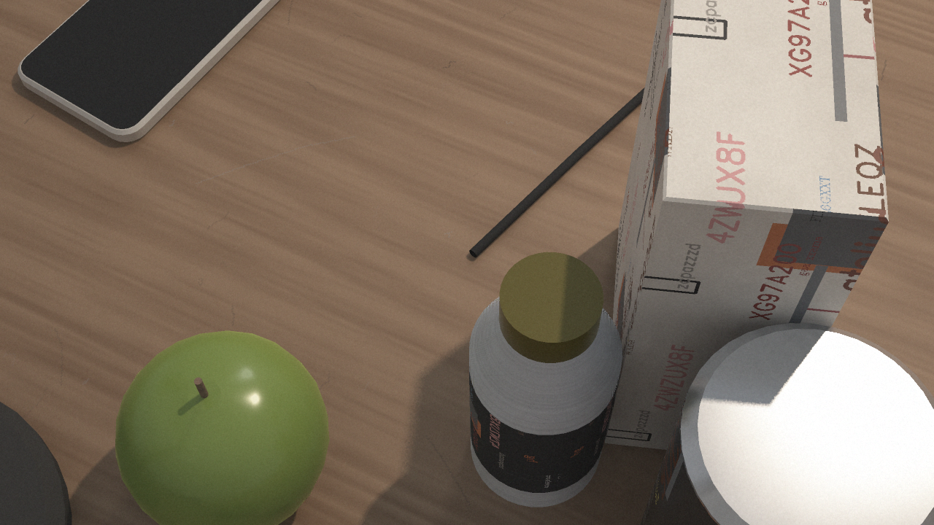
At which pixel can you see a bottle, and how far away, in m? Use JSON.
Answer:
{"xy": [542, 381], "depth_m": 0.348}

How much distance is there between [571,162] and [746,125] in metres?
0.19

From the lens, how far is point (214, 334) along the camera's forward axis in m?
0.40

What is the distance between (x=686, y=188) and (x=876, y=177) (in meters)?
0.05

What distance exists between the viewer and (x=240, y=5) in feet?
1.76

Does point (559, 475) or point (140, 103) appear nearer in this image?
point (559, 475)

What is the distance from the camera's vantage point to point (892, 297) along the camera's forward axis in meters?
0.47

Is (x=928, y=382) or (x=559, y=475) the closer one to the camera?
(x=559, y=475)

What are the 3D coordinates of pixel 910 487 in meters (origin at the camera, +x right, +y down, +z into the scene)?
(0.117, 0.059, 0.311)

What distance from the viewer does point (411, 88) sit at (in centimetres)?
52.2

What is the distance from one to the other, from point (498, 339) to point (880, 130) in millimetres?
123

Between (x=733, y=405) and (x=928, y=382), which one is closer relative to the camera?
(x=733, y=405)

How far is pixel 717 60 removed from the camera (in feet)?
1.05

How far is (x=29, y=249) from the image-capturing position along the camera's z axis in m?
0.48

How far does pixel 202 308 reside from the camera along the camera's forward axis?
0.47 metres

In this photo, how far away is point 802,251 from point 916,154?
0.729ft

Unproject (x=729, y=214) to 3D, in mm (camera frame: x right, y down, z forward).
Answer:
(67, -12, 299)

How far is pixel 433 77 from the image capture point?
526mm
